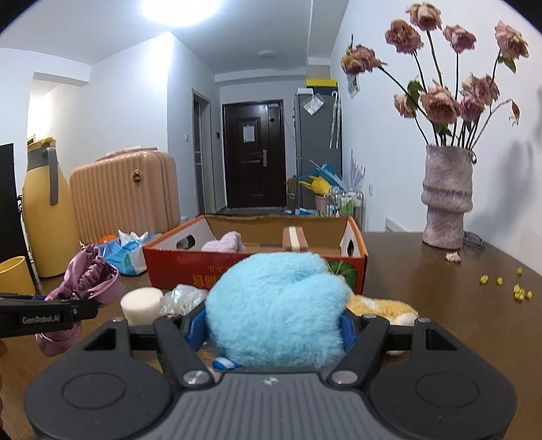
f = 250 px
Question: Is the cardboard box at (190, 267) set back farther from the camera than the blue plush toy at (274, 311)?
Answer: Yes.

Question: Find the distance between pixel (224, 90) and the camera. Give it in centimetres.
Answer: 415.1

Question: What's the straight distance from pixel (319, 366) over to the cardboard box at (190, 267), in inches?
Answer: 11.3

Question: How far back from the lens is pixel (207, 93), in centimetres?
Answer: 360.9

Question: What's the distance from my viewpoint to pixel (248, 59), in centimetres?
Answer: 332.7

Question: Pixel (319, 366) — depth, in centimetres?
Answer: 9.7

